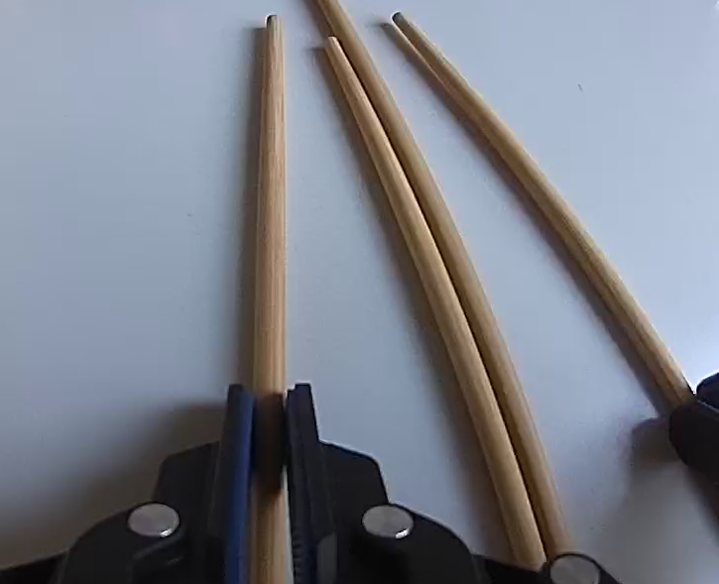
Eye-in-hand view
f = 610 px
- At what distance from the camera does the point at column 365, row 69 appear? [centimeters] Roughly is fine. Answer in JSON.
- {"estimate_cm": 17}
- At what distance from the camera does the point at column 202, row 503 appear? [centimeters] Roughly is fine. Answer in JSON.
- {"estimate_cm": 9}
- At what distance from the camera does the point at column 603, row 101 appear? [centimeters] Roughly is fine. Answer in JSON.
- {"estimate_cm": 18}
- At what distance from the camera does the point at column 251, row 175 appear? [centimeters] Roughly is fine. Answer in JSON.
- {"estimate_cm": 15}
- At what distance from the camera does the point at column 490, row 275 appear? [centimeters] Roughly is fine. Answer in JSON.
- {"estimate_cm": 15}
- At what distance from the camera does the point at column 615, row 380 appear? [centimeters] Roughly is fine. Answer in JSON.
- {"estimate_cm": 15}
